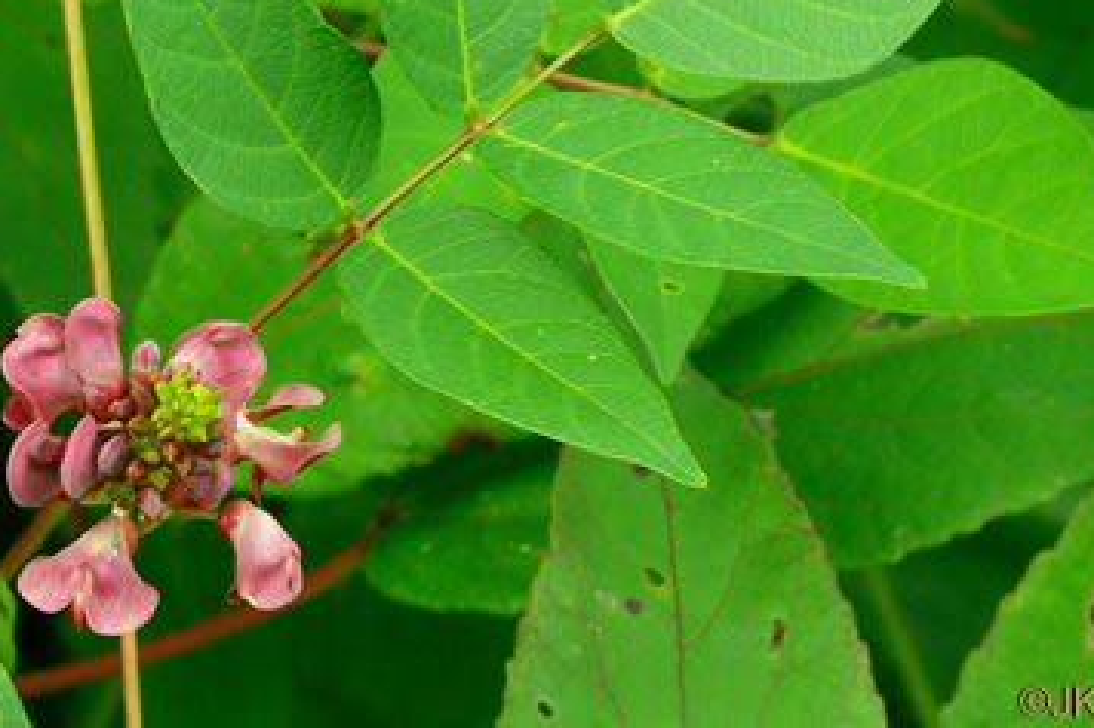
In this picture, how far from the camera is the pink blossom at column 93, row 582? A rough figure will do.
I'd estimate 302 mm.
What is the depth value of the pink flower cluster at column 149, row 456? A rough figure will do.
Its depth is about 305 mm.
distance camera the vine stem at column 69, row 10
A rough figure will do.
Estimated at 354 mm.
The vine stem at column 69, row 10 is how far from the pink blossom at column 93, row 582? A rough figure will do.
About 86 mm.
